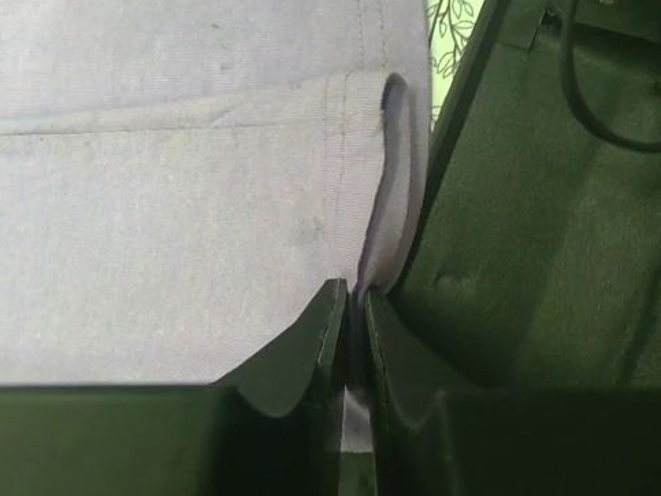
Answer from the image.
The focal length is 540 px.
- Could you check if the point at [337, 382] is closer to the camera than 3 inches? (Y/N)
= N.
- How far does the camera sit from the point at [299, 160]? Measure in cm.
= 16.1
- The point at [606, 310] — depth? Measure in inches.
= 5.2
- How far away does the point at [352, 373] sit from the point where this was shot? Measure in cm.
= 14.2
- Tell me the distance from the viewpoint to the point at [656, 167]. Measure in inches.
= 5.1
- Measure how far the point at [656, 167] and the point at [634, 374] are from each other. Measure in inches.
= 2.0
